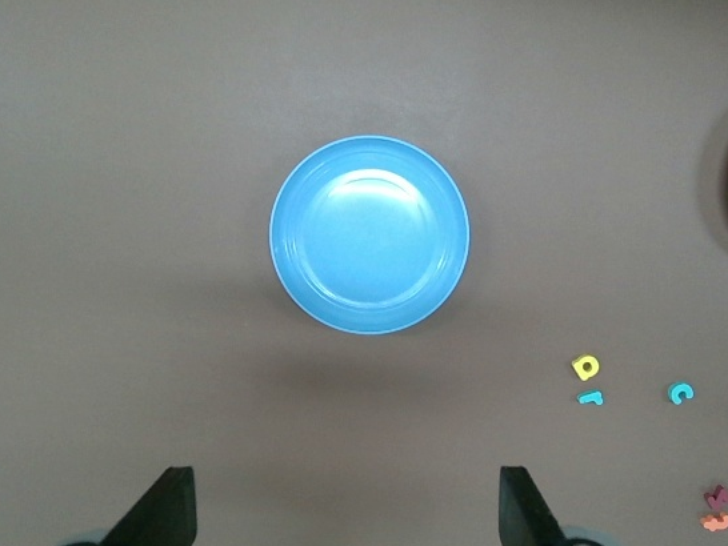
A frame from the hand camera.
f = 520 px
How long would a straight line from point [172, 412] to the blue plate at [370, 236] be (m)? Roughly is fine. about 0.29 metres
How far is the blue plate at [370, 236] from me, looking through this camera (m)? Roughly is fine. about 0.53 metres
Tell me how far into the scene point [172, 412] sits, measured from the camera. Answer in m. Roughly is fine. about 0.57 metres
How far do you reckon point [475, 322] is from point [583, 55] (m)? Roughly is fine. about 0.29 metres
Can you tell how far point [475, 322] is from the camera (m)? Roughly is fine. about 0.55 metres
